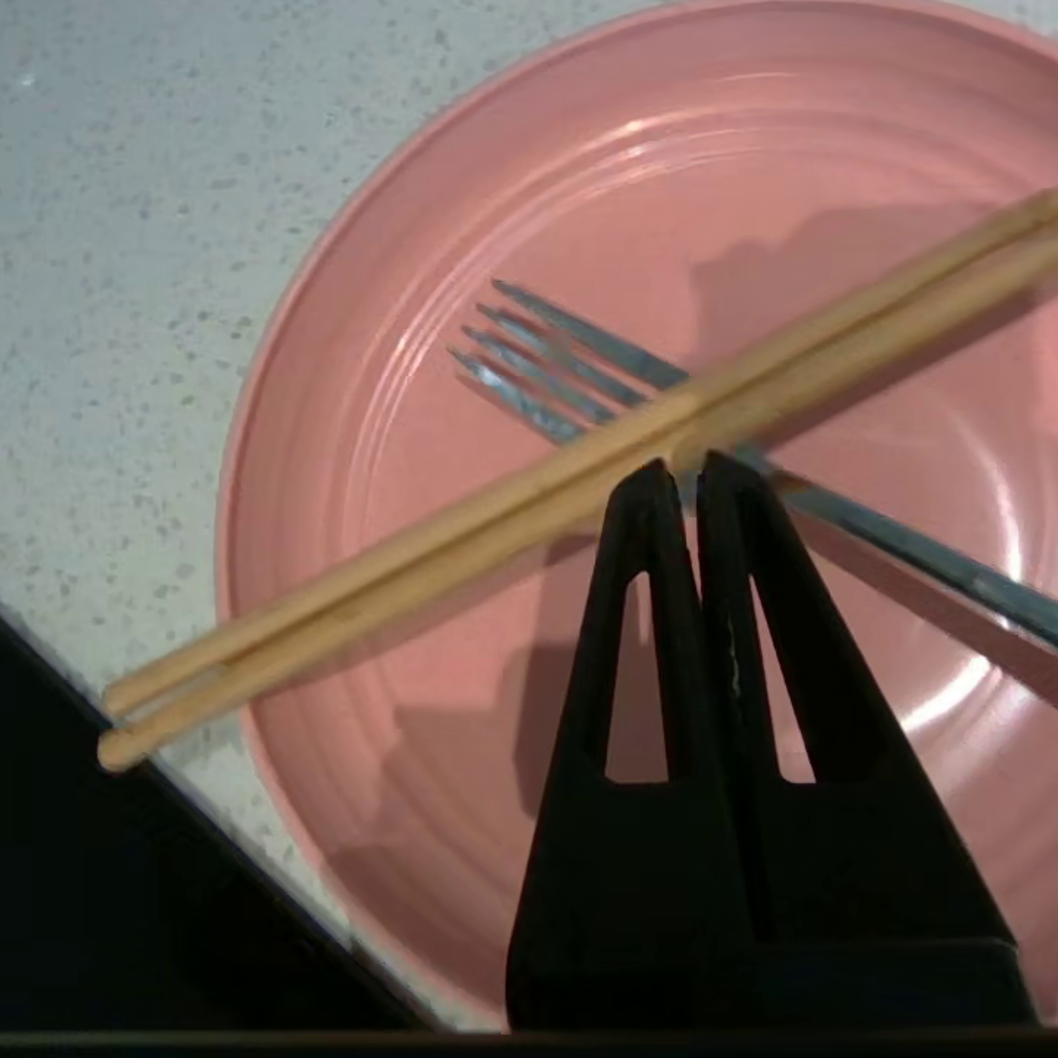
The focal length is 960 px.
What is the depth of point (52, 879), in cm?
21.0
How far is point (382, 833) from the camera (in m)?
0.182
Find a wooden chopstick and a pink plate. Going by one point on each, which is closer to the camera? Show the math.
Wooden chopstick: pixel (775, 379), depth ≈ 16.1 cm
Pink plate: pixel (729, 152), depth ≈ 20.0 cm
Depths: 16.1 < 20.0
Answer: wooden chopstick
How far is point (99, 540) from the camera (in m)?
0.234
